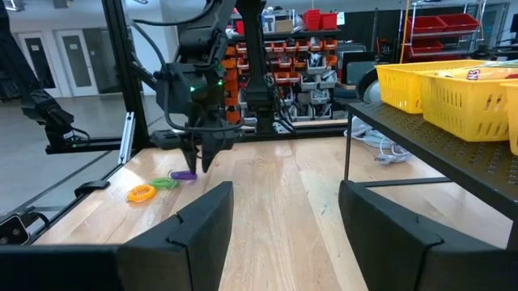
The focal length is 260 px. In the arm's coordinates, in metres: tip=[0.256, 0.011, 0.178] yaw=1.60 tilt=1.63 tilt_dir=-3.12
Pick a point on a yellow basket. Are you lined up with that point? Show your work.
Yellow basket: at (464, 104)
Where the gripper would land, going straight down: below the picture
Offset right in the picture ≈ 0.173 m
Offset up in the picture ≈ 0.130 m
Picture right, in the arm's axes = (cos(yaw), sin(yaw)) = (cos(1.60), sin(1.60)) = (-0.029, 1.000)
Picture up, in the arm's axes = (-sin(yaw), cos(yaw)) = (-1.000, -0.029)
Move = offset right * picture right + offset up * picture up = 0.173 * (-0.029, 1.000) + 0.130 * (-1.000, -0.029) = (-0.135, 0.169) m
New position = tip + move = (0.256, 0.011) + (-0.135, 0.169) = (0.121, 0.180) m
Length of the move = sqrt((-0.135)^2 + 0.169^2) = 0.216 m
Lined up (within 0.02 m)? 0.216 >= 0.02, so no
